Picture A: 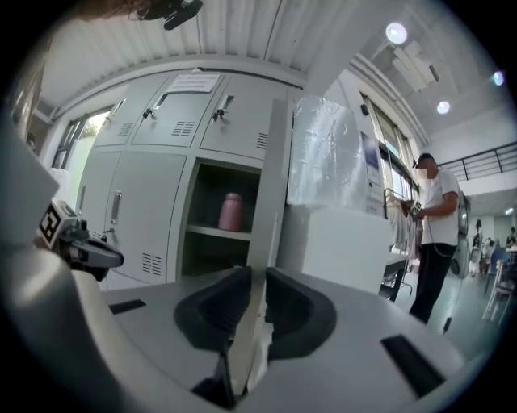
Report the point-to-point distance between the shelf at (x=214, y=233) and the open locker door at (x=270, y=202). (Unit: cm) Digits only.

31.1

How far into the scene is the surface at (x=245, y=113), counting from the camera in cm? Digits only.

37.6

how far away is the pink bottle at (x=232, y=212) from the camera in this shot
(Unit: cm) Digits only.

41.8

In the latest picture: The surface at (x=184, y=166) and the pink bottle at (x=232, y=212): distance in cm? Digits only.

21.2

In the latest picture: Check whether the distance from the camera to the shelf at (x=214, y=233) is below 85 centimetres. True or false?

true

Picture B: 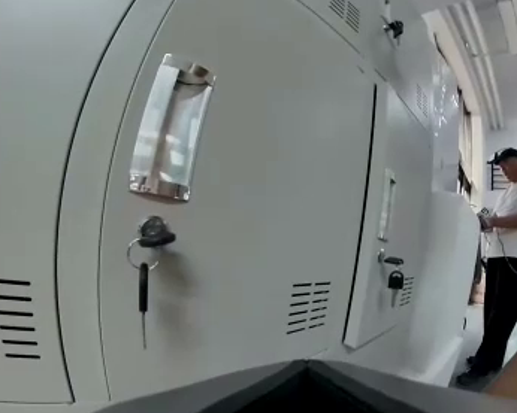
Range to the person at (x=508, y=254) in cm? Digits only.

90.2

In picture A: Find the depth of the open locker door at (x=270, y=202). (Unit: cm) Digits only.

11.8

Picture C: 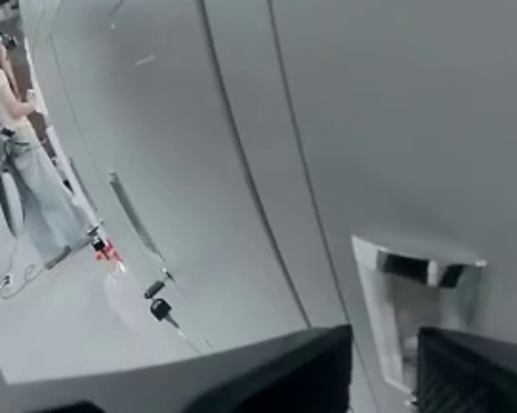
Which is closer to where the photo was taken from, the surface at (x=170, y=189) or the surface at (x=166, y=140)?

surface at (x=166, y=140)

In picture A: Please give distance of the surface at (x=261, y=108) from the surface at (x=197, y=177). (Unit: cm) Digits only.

34.6

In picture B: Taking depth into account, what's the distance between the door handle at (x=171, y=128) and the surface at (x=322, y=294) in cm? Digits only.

23.1

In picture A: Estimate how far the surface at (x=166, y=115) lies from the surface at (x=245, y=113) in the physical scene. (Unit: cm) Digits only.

29.4

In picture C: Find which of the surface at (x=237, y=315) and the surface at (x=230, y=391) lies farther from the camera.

surface at (x=237, y=315)

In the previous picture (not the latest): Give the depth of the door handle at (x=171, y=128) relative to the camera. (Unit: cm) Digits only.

17.0

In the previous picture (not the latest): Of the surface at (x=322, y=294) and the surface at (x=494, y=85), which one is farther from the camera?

surface at (x=494, y=85)

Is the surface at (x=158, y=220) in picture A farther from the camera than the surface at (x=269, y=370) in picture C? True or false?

true

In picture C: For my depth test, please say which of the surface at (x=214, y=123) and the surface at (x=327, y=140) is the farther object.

surface at (x=214, y=123)

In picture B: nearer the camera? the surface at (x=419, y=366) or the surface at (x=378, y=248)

surface at (x=378, y=248)

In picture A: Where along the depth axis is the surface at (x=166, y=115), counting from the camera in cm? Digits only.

32.1

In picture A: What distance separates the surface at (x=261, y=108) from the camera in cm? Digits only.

39.1

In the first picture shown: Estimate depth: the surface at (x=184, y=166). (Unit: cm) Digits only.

32.2

